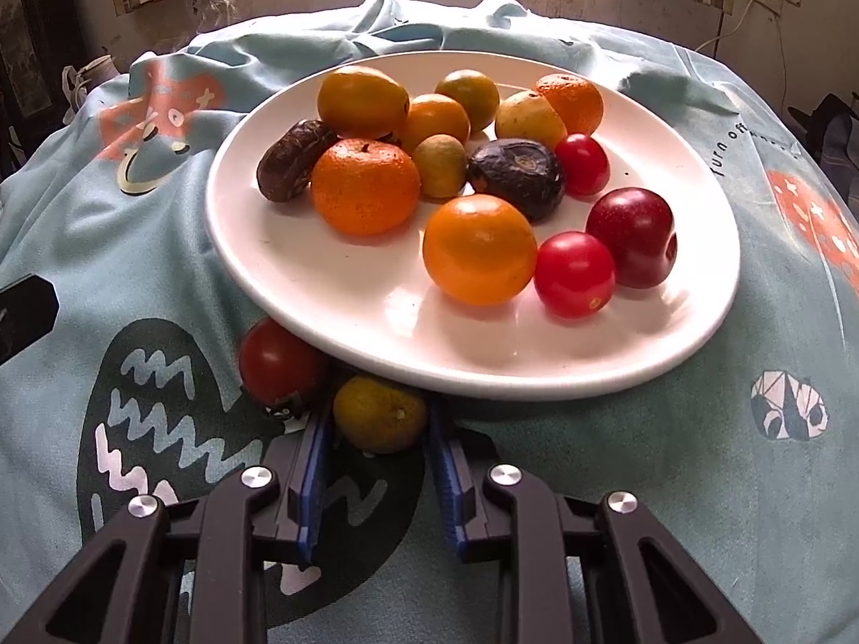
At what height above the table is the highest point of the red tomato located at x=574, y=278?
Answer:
0.026 metres
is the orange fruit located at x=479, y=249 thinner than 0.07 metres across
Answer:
yes
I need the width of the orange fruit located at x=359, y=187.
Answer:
0.044 metres
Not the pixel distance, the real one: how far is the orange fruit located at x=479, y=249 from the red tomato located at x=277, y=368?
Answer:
0.071 metres
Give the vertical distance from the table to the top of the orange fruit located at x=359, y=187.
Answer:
0.034 metres
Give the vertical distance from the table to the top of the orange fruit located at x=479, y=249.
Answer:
0.034 metres
